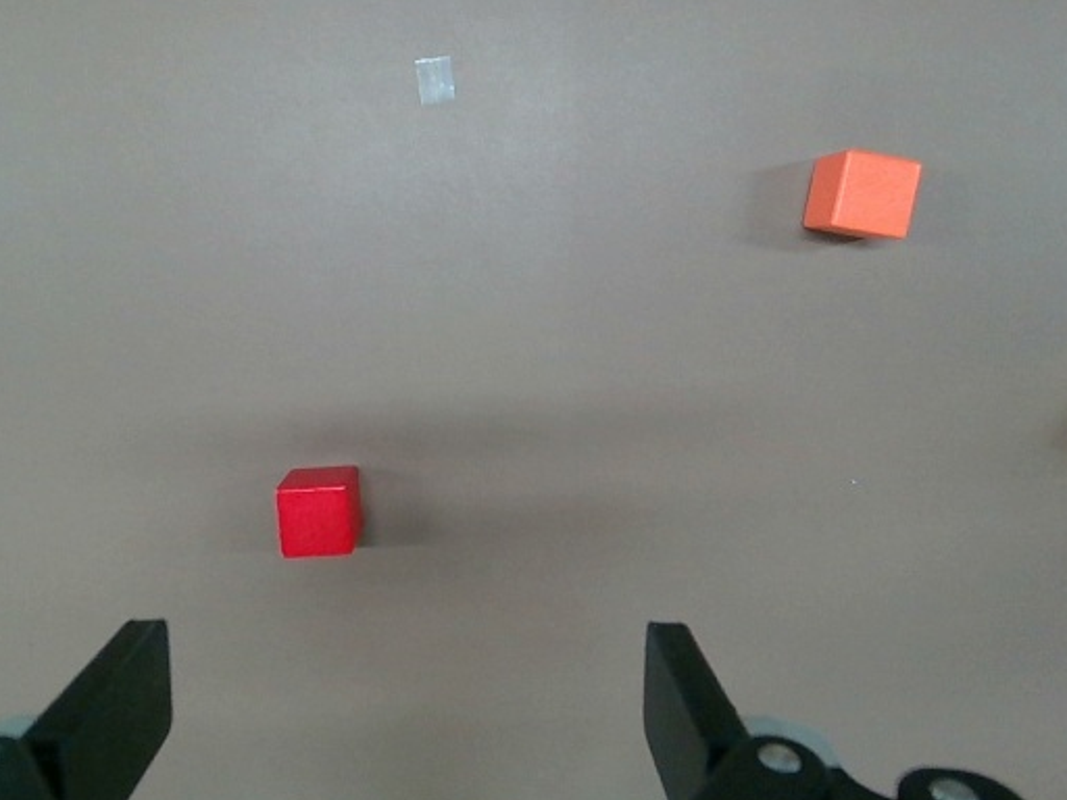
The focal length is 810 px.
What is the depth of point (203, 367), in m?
0.572
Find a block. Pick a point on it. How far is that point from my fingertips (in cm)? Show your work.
Where the fingertips would meet: at (410, 641), depth ≈ 16.4 cm
Block: at (863, 192), depth ≈ 51.6 cm
Ahead = object depth - fingertip depth = 51.6 - 16.4 = 35.2 cm
Right of the fingertips ≈ 26.9 cm
Down from the fingertips ≈ -15.5 cm
Total distance = sqrt(ahead^2 + right^2 + down^2) = sqrt(35.2^2 + 26.9^2 + (-15.5)^2) = 46.9 cm
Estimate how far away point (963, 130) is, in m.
0.549
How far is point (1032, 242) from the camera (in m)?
0.559
